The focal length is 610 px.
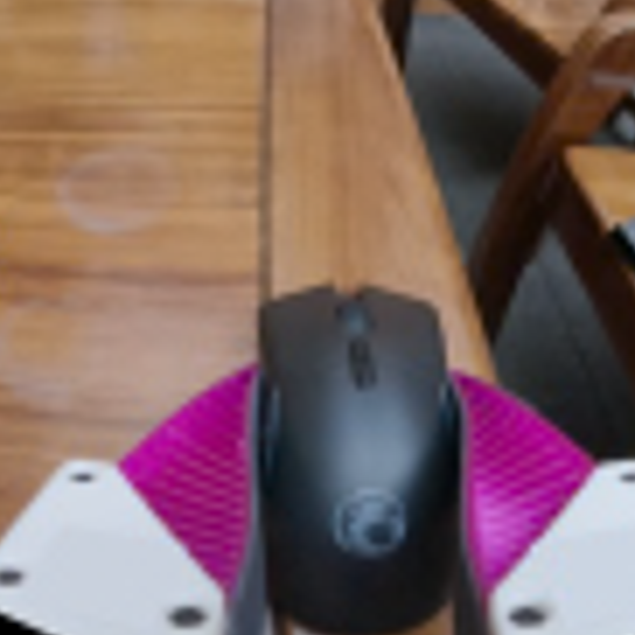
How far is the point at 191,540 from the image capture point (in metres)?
0.10

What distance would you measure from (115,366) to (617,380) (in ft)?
3.01

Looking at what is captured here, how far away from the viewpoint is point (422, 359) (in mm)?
153

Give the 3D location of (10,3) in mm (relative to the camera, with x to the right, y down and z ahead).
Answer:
(-246, -226, 386)

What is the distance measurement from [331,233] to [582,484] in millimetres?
180

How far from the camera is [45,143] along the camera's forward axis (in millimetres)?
288

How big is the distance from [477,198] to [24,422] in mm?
1123

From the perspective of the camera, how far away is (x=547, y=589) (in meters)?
0.08

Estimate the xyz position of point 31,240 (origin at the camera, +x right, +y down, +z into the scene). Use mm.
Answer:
(-126, -27, 247)

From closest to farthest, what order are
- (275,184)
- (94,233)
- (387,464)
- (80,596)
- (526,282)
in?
1. (80,596)
2. (387,464)
3. (94,233)
4. (275,184)
5. (526,282)

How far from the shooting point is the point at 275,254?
25.6 centimetres

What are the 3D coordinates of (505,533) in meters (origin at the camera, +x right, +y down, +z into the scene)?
(0.031, 0.039, 0.098)

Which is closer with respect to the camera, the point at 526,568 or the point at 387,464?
the point at 526,568

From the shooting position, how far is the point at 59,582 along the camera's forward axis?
82 mm

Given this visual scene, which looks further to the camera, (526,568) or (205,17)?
(205,17)

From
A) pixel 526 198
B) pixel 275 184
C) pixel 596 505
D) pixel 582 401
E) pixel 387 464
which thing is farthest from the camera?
pixel 582 401

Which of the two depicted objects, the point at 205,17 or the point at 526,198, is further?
the point at 526,198

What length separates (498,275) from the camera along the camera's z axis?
0.76 m

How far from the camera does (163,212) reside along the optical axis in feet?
0.88

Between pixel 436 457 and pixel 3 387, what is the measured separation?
0.509ft

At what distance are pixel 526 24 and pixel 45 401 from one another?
874mm

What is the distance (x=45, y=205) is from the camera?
261 mm
